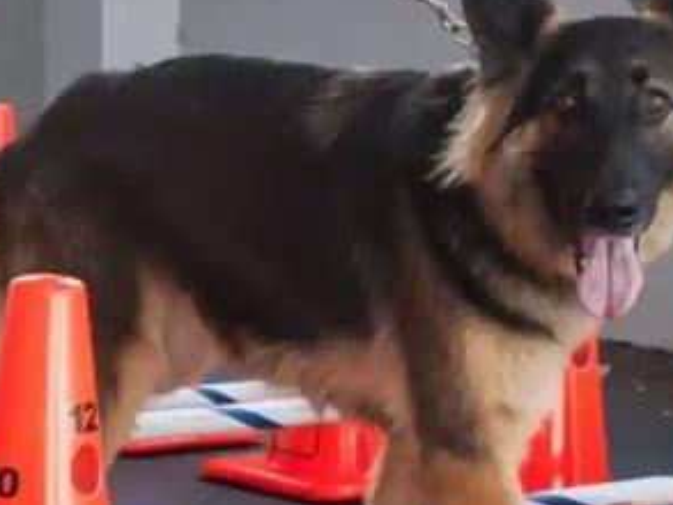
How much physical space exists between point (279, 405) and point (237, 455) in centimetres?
104

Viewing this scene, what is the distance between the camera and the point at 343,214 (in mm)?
3126

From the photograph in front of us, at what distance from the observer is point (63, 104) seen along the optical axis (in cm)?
344

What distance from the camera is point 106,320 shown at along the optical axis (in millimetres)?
3314

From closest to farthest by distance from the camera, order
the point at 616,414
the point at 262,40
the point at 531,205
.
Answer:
the point at 531,205 < the point at 616,414 < the point at 262,40

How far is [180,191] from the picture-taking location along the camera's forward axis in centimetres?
327

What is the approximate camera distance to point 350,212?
3.12m

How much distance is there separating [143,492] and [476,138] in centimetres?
202

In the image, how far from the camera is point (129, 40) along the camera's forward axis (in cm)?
791

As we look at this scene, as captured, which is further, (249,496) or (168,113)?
(249,496)

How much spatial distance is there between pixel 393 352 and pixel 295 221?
0.23 metres

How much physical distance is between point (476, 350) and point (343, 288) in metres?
0.24

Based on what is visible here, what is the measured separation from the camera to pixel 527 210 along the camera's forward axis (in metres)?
2.93

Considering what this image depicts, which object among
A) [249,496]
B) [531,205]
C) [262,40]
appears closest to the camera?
[531,205]

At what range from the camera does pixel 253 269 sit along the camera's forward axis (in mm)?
3220

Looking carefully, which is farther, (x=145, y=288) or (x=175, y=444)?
(x=175, y=444)

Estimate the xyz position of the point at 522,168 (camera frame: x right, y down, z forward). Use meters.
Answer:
(0.23, -0.10, 2.92)

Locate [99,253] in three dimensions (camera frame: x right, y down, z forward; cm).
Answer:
(-32, 0, 332)

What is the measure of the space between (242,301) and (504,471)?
0.50 meters

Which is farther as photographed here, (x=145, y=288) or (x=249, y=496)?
(x=249, y=496)

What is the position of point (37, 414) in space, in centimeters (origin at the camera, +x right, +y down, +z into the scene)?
(-31, 17, 251)

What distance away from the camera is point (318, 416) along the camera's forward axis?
11.6 ft

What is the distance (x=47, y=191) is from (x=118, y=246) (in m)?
0.13
